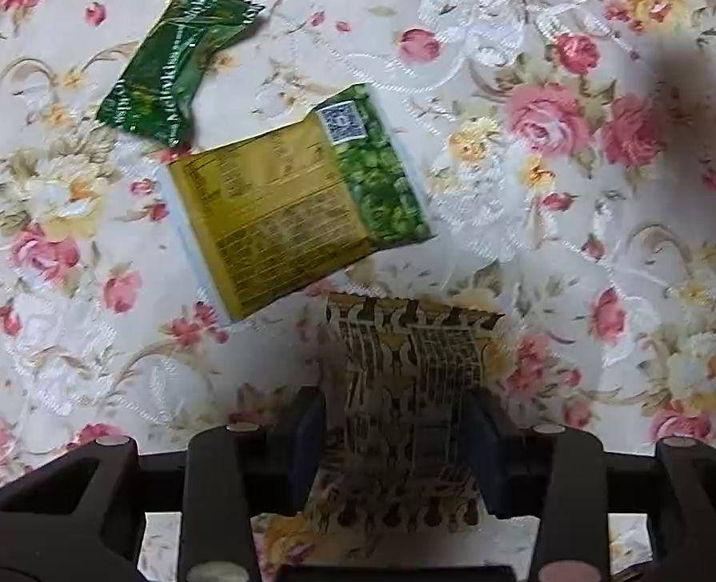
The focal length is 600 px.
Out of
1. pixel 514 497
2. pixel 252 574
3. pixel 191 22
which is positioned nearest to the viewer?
pixel 252 574

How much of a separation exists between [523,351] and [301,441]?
0.303ft

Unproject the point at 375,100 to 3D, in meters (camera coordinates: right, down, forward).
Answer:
(0.005, -0.060, 0.180)

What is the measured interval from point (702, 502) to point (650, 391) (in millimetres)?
122

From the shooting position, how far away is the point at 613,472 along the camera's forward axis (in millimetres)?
91

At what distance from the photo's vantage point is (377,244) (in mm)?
174

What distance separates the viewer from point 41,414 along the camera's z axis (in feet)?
0.58

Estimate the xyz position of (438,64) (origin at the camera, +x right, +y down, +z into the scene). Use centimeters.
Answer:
(2.5, -7.3, 18.1)

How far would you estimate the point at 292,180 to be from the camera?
0.17m

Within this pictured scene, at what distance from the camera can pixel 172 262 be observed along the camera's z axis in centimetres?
17.9

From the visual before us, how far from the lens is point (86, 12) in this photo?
7.05 inches

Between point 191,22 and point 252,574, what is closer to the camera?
point 252,574

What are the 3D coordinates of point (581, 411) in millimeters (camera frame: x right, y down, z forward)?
(71, 39, 179)

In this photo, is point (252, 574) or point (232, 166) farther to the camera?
point (232, 166)

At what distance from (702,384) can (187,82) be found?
198 millimetres

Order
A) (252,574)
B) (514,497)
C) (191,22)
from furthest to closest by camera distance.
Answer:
(191,22) → (514,497) → (252,574)

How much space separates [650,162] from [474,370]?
0.09 metres

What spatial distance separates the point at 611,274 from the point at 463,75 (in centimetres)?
8.1

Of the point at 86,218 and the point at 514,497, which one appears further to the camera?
the point at 86,218

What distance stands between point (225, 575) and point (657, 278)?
170mm

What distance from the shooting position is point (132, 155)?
18.0 cm

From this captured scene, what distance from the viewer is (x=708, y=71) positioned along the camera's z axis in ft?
0.59

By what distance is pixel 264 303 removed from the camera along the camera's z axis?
177mm
